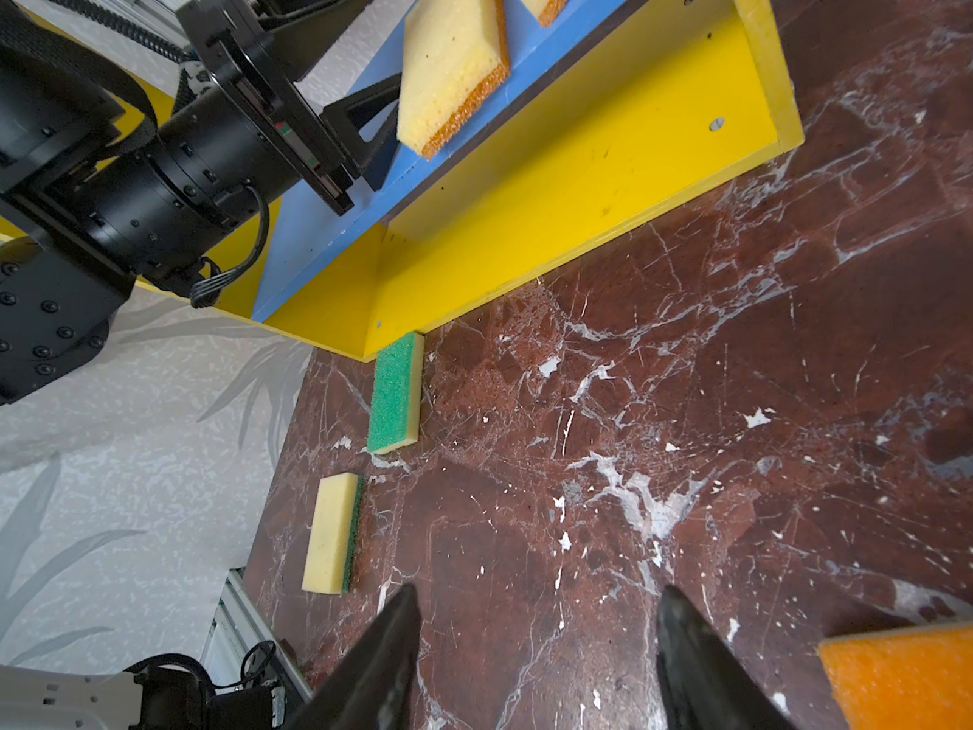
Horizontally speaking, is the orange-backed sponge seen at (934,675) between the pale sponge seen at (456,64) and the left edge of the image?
no
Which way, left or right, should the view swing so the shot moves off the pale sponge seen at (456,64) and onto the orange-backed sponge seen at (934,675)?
right
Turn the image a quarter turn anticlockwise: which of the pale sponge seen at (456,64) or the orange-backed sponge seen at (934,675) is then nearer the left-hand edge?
the pale sponge
